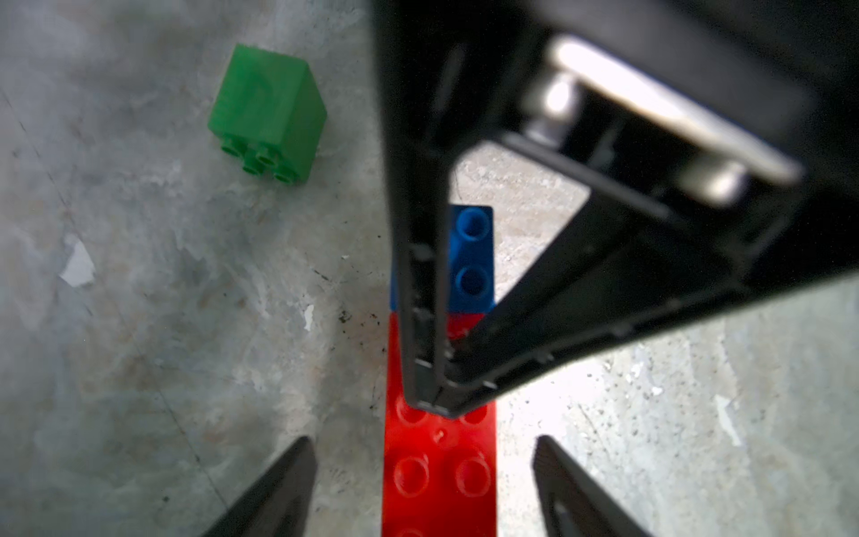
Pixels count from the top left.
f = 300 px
**Question:** What lateral offset separates the long red studded plastic brick located at (439, 474) from the gripper's fingertips? Give it in millimeters. Format: JSON Positive means right.
**Answer:** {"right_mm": 4}

